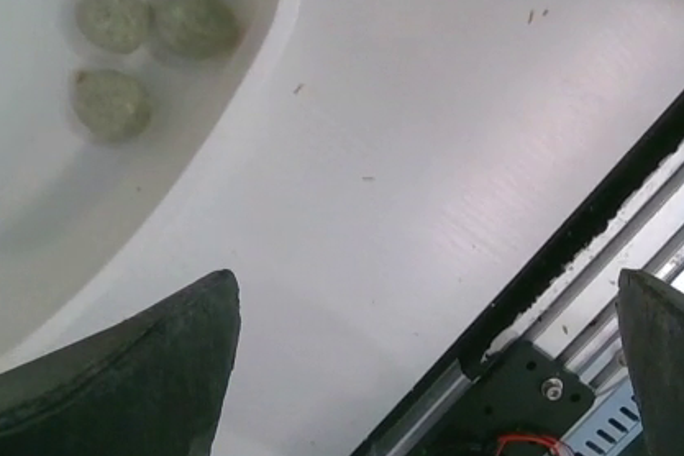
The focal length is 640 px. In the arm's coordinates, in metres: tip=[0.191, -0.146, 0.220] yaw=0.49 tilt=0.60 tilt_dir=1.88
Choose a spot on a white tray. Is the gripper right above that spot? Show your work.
White tray: pixel (25, 212)
Going straight down, the gripper lands at: (384, 132)
Gap right in the image ≈ -0.189 m
Gap up in the image ≈ -0.035 m
Image right, in the arm's axes = (cos(yaw), sin(yaw)) = (cos(0.49), sin(0.49)) = (0.882, 0.471)
Image up, in the arm's axes = (-sin(yaw), cos(yaw)) = (-0.471, 0.882)
Move = gap right × image right + gap up × image up = -0.189 × (0.882, 0.471) + (-0.035) × (-0.471, 0.882) = (-0.150, -0.120) m
Target = tip + move = (0.191, -0.146) + (-0.150, -0.120) = (0.041, -0.266) m
Distance to move = √((-0.150)² + (-0.120)²) = 0.192 m
Lined up (within 0.02 m)? 0.192 ≥ 0.02, so no
